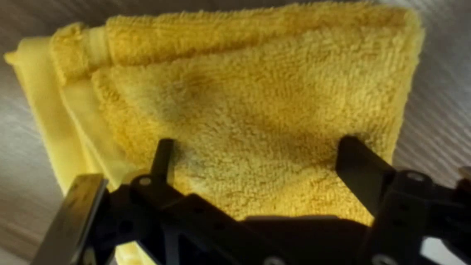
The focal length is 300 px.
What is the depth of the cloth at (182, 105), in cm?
14.6
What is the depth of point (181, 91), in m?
0.146
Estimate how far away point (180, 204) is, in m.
0.093
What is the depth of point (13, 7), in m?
0.146
